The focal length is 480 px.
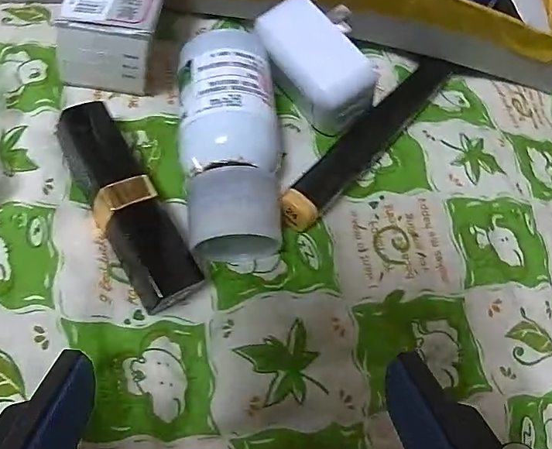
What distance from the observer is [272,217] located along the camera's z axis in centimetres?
14.4

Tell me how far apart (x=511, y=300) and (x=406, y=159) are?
0.07 metres

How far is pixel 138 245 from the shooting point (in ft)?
0.44

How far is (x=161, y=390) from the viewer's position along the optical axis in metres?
0.13

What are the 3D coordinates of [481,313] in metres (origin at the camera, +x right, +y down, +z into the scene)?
(0.074, 0.032, 0.157)

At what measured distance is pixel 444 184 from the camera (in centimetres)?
18.1

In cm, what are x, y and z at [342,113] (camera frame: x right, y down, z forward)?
(2.5, -4.2, 17.4)

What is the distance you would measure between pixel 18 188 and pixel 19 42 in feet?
0.24

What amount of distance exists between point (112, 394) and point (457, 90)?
196 mm

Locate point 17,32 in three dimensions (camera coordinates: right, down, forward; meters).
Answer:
(-0.109, -0.083, 0.169)

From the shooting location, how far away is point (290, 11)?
0.17 metres

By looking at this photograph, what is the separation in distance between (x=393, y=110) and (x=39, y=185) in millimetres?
137

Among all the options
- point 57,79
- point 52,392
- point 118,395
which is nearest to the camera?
point 52,392

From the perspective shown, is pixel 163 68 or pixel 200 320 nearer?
pixel 200 320

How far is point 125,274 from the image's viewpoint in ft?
0.46

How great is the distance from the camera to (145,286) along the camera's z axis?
13.3 centimetres

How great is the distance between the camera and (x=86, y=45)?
0.15 metres

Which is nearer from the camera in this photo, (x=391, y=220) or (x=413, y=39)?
(x=391, y=220)

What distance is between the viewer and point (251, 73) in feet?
0.51

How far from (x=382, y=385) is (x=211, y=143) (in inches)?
3.70

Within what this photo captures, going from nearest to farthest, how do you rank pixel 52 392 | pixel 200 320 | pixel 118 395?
pixel 52 392 → pixel 118 395 → pixel 200 320

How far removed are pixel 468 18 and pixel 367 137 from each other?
0.07m

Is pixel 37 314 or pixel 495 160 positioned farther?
pixel 495 160
